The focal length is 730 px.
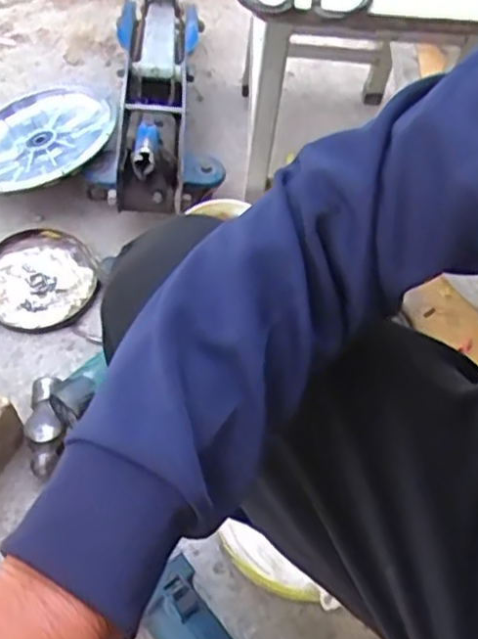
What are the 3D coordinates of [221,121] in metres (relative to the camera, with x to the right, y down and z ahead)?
(-0.026, -0.287, 1.065)

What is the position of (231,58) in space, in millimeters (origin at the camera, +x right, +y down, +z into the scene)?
(-13, -412, 1156)

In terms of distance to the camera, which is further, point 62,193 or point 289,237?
point 62,193

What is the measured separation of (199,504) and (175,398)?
1.85 inches

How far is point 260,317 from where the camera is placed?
34.2cm

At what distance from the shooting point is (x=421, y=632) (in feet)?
1.45

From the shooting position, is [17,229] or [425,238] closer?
[425,238]

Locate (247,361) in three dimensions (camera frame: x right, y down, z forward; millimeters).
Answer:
(4, 20, 338)

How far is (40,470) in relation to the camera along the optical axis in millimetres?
744

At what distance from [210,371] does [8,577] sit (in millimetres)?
121

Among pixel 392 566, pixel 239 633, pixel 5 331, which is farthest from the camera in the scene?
pixel 5 331

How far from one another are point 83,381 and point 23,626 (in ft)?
1.63

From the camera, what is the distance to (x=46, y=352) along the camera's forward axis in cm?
84.4

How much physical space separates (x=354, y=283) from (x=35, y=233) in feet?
2.17

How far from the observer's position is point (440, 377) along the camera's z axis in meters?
0.47

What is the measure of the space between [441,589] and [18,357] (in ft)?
1.83

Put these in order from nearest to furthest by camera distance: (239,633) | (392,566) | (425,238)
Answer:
(425,238) → (392,566) → (239,633)

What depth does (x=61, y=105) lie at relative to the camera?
1.01 m

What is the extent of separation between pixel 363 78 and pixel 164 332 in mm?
888

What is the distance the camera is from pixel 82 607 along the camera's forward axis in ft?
0.93

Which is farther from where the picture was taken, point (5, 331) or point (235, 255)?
point (5, 331)

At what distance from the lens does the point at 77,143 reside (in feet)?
3.15

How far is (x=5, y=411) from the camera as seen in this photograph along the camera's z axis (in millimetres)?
721
